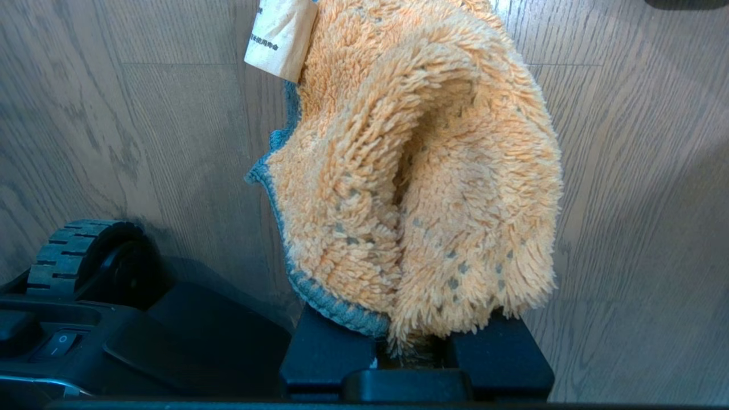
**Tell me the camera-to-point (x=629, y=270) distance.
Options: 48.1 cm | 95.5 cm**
48.1 cm

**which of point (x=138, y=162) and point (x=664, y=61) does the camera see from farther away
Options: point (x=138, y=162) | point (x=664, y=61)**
point (x=138, y=162)

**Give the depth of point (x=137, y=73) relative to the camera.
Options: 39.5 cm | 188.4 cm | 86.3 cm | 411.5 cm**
39.5 cm

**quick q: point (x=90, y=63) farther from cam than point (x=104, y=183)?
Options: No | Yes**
No

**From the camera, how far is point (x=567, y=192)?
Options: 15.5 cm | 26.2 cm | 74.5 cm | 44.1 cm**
44.1 cm

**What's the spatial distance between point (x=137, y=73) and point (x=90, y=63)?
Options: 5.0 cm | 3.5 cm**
5.0 cm

